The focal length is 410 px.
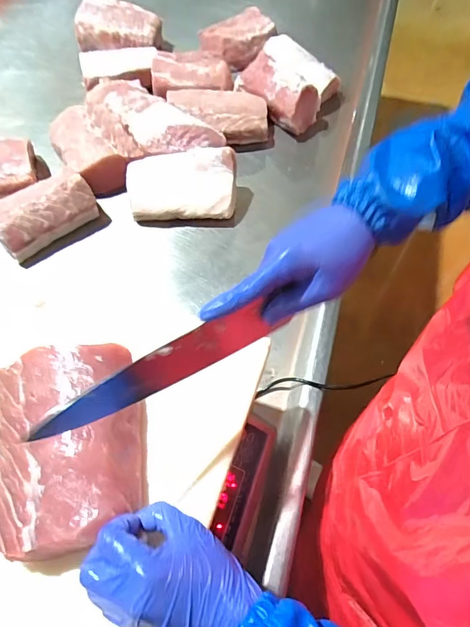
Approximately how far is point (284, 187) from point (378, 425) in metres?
0.58

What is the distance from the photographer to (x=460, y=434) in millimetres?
206

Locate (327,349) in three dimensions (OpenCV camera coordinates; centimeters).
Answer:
(13.1, 5.3, 57.4)

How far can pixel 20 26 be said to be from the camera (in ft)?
3.61

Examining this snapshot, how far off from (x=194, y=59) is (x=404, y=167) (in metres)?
0.72

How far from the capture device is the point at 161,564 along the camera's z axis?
293 mm

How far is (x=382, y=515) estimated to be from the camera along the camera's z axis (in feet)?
0.87

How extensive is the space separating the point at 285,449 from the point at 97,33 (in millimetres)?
972

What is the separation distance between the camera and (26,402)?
38.4 cm

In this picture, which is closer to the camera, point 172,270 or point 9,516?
point 9,516

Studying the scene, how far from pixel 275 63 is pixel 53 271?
606 mm

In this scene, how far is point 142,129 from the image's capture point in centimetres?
78.7

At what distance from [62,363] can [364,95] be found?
2.687 ft

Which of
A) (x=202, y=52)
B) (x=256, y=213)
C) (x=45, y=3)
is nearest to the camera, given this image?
(x=256, y=213)

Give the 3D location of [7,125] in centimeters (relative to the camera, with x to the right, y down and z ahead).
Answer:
(-47.9, -39.0, 92.5)

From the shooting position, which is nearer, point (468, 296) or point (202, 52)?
point (468, 296)

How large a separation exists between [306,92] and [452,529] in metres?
0.81

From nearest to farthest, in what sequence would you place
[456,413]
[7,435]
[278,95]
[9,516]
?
[456,413] → [9,516] → [7,435] → [278,95]

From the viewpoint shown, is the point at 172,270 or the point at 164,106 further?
the point at 164,106

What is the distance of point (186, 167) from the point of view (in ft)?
2.38

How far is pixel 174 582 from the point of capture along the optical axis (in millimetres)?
289

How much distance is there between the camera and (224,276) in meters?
0.69

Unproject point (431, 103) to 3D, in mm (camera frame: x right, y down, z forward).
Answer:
(1024, -1077, 2215)
